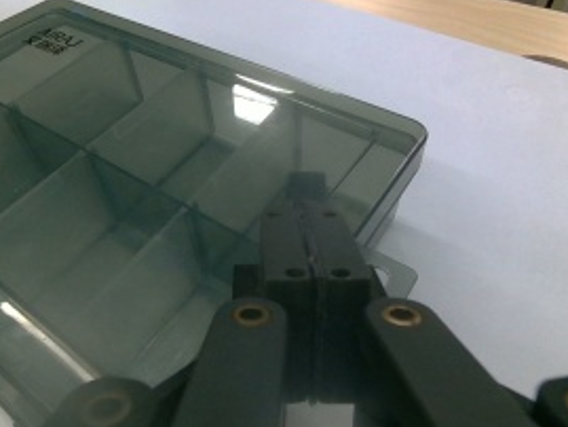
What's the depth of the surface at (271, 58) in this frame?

26.3 centimeters.

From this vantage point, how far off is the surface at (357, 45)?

The surface at (357, 45) sits about 26.9 centimeters away.

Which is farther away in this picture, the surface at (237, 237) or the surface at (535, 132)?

The surface at (535, 132) is the more distant one.

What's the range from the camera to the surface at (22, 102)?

Depth: 17.8 centimeters.

